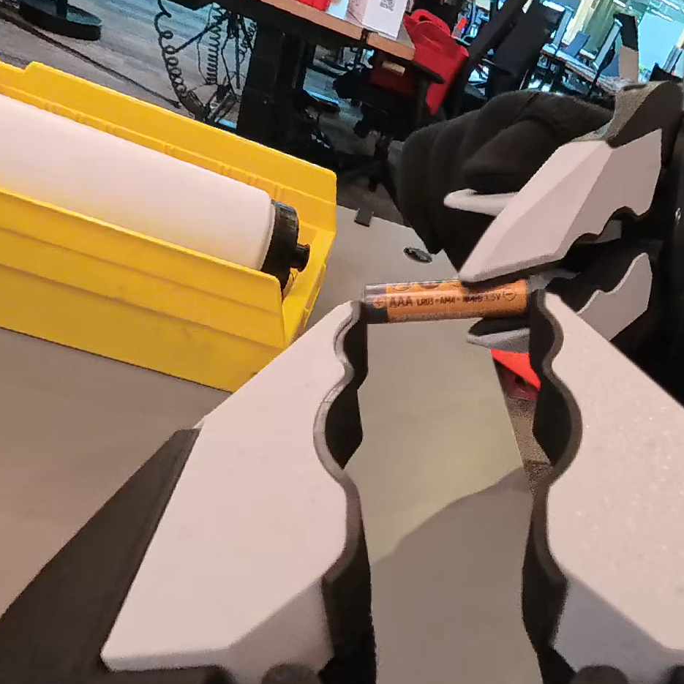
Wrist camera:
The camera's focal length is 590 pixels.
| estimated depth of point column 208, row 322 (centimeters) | 38.0 |
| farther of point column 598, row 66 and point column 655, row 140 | point column 598, row 66 |
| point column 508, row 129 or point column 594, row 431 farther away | point column 508, row 129 |
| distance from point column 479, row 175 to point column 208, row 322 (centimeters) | 23.1 |
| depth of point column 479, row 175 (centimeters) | 19.0 |
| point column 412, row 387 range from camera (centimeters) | 47.8 |
